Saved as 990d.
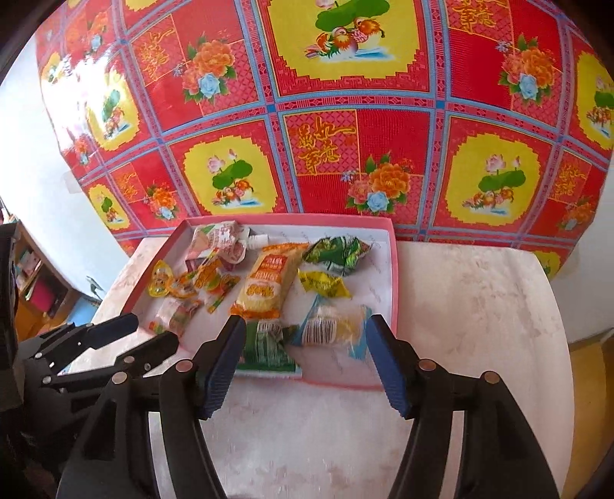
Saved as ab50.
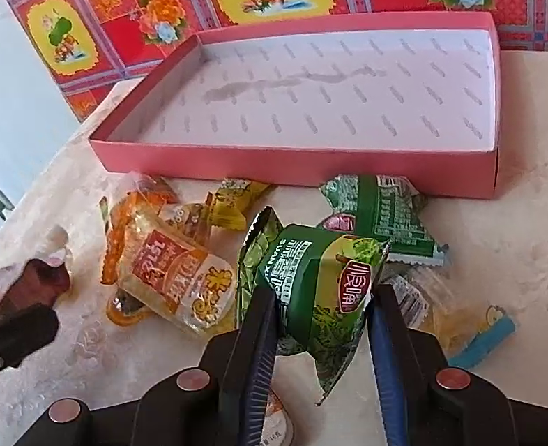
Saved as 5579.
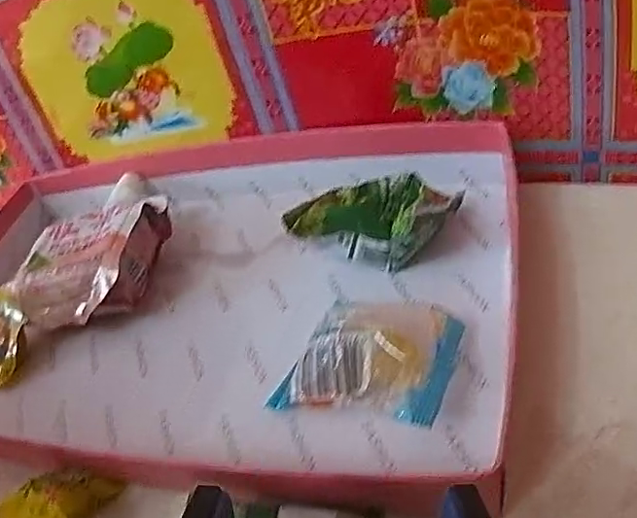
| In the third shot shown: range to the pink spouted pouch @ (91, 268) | 24 cm |
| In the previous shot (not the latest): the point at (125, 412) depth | 8 cm |
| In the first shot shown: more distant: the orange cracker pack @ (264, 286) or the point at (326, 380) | The orange cracker pack @ (264, 286) |
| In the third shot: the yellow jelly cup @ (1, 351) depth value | 24 cm |
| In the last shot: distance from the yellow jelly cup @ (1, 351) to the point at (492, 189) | 23 cm |
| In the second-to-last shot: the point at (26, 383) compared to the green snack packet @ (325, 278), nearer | The green snack packet @ (325, 278) |
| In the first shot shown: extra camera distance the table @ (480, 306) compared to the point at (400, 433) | 5 cm |
